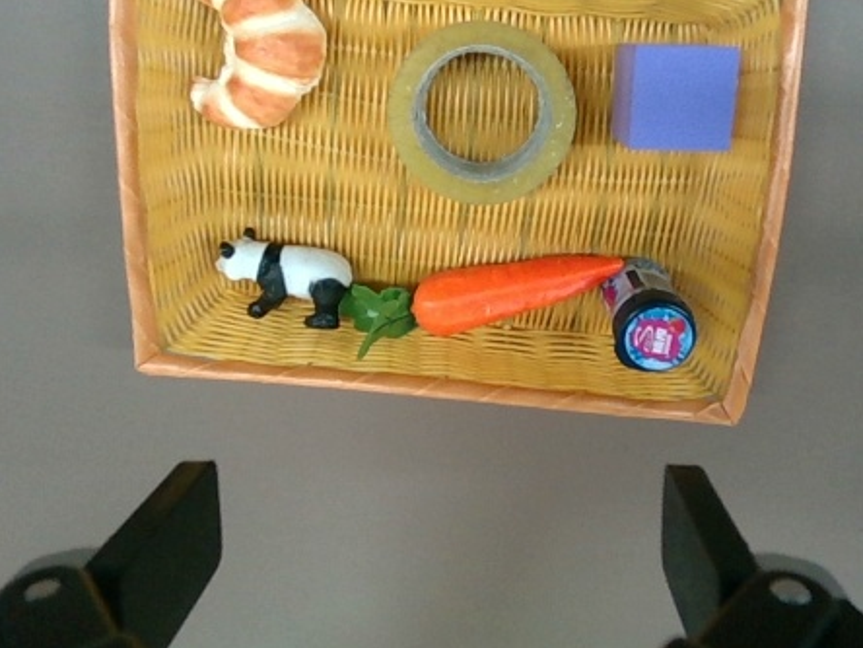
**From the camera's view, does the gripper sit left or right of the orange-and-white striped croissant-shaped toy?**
right

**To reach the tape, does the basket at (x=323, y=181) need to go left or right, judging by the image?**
right

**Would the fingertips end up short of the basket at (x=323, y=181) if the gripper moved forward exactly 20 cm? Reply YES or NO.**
YES

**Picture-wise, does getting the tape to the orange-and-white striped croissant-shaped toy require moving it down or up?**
up

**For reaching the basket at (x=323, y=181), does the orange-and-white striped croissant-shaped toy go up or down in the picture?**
down

